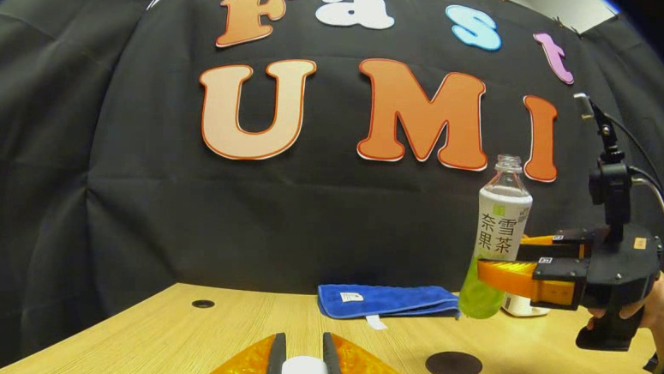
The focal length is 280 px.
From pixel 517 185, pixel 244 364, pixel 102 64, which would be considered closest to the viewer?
pixel 244 364

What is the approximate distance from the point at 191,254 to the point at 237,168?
0.292 m

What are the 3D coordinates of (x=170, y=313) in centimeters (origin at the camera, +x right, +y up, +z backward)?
(-33.7, -29.4, -44.3)

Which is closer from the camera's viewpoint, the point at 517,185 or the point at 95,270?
the point at 517,185

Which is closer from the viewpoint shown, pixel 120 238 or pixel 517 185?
pixel 517 185

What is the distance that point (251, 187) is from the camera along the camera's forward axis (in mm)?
661

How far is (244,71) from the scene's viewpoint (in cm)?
65.8

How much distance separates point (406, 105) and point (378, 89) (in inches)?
3.30

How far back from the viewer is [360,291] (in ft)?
2.130

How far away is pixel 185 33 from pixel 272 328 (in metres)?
0.943

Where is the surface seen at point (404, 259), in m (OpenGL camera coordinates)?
(0.195, -0.210, -0.680)

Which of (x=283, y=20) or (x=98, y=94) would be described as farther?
(x=283, y=20)

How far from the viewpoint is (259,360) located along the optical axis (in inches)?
3.83

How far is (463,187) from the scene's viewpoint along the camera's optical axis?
67.1 centimetres

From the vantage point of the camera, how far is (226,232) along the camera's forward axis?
2.155 ft

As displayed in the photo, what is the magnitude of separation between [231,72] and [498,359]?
941 mm

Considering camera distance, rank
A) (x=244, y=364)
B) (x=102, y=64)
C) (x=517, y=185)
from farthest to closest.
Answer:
1. (x=102, y=64)
2. (x=517, y=185)
3. (x=244, y=364)

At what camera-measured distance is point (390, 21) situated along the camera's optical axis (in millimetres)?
675

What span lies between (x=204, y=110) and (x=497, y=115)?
80.6cm

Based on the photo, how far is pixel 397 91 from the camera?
66.3 cm

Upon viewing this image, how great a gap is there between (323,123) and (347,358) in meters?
0.627

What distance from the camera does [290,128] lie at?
2.185ft

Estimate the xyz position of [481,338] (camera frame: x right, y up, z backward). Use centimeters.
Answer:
(31.2, -32.0, -40.5)
